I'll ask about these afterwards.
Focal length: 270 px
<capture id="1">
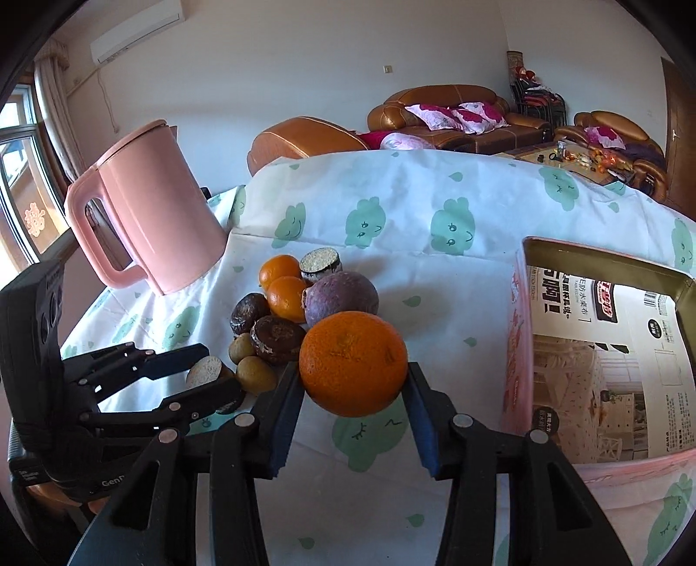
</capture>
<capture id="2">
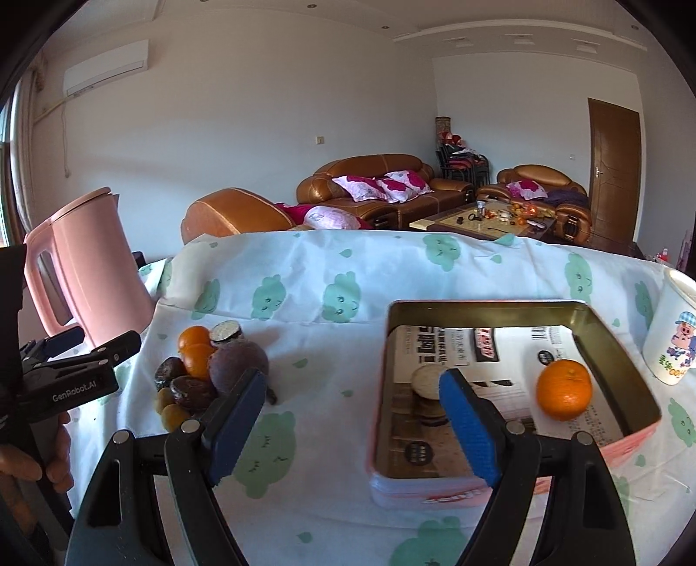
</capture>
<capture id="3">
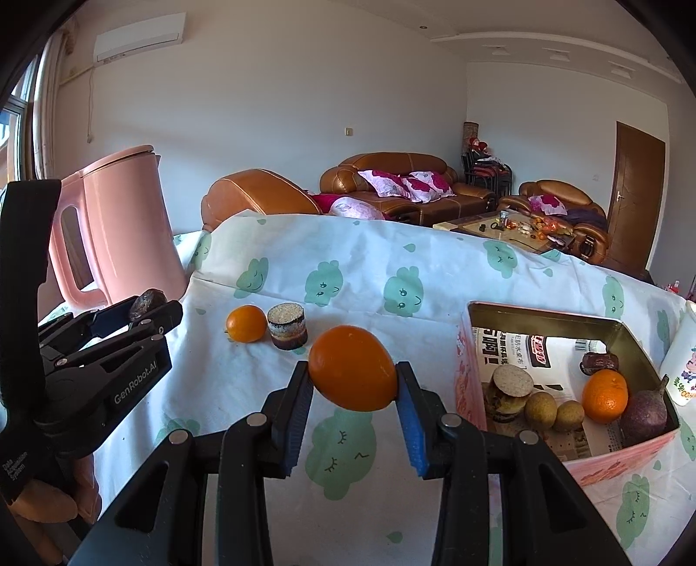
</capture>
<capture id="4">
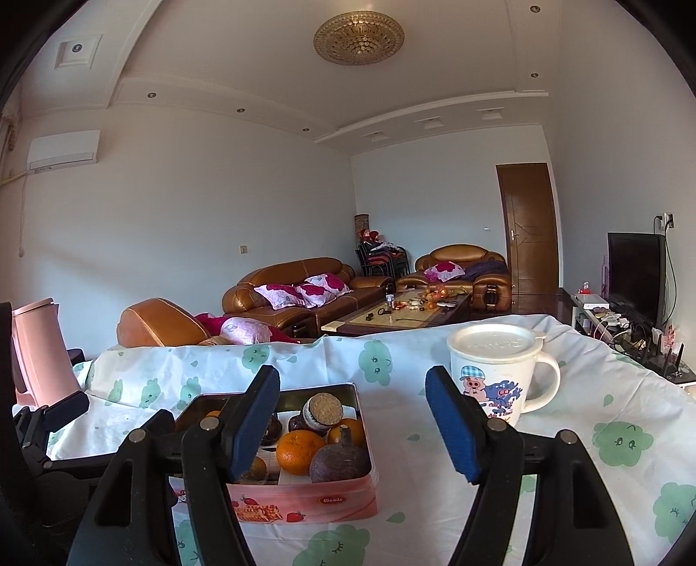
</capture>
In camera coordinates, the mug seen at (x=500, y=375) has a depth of 7.7 inches.
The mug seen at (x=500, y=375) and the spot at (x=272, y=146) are 150.8 inches apart.
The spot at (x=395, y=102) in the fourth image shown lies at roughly 113.5 inches from the camera.
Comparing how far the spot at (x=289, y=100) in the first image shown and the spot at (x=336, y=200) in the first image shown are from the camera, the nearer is the spot at (x=336, y=200) in the first image shown.
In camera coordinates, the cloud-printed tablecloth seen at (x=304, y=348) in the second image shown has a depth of 9.7 inches.
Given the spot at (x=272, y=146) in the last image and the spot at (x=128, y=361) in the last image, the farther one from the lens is the spot at (x=272, y=146) in the last image.
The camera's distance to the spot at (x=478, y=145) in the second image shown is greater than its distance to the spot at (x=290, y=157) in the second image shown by 41.3 inches.
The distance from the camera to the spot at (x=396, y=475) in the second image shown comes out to 5.2 inches.
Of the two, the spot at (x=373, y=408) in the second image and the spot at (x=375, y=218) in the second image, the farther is the spot at (x=375, y=218) in the second image.
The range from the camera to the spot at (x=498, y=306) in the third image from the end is 8.1 inches.
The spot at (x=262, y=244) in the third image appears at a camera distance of 13.3 inches.
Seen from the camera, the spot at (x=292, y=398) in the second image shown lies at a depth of 7.7 inches.
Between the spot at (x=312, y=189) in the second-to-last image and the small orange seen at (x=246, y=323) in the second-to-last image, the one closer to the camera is the small orange seen at (x=246, y=323) in the second-to-last image.
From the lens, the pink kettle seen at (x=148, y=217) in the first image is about 9.4 inches away.
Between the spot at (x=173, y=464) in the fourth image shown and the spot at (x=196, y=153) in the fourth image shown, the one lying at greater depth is the spot at (x=196, y=153) in the fourth image shown.
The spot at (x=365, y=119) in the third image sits 97.7 inches from the camera.
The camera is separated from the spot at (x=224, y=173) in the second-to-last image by 74.8 inches.
